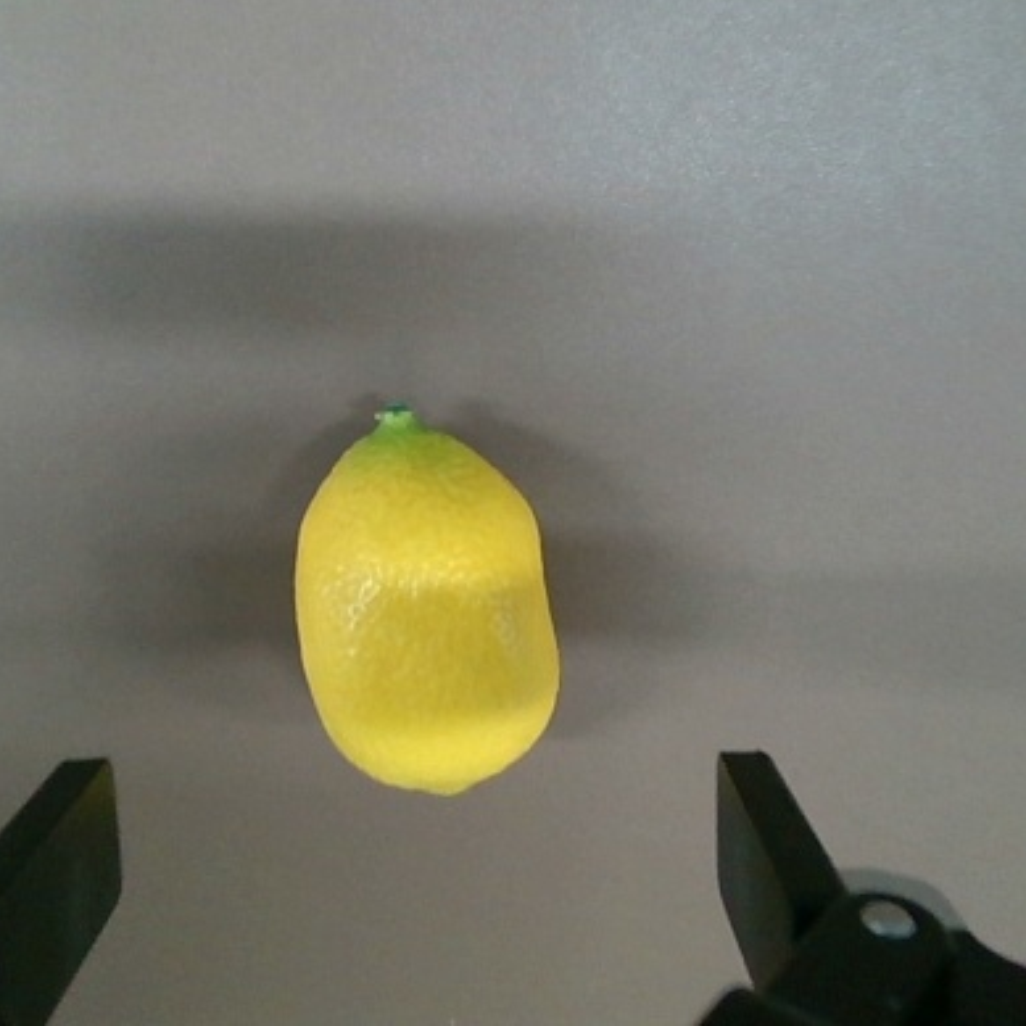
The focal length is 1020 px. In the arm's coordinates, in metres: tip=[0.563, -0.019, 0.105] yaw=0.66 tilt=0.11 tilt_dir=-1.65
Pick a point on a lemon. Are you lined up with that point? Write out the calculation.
Lemon: pixel (418, 584)
Going straight down, the gripper lands at: (453, 618)
Offset right in the picture ≈ -0.008 m
Offset up in the picture ≈ 0.008 m
Picture right, in the arm's axes = (cos(yaw), sin(yaw)) = (cos(0.66), sin(0.66)) = (0.790, 0.613)
Picture up, in the arm's axes = (-sin(yaw), cos(yaw)) = (-0.613, 0.790)
Move = offset right × picture right + offset up × picture up = -0.008 × (0.790, 0.613) + 0.008 × (-0.613, 0.790) = (-0.011, 0.001) m
Goal = tip + move = (0.563, -0.019) + (-0.011, 0.001) = (0.552, -0.018) m
Distance to move = √((-0.011)² + 0.001²) = 0.011 m
Lined up (within 0.02 m)? 0.011 < 0.02, so yes
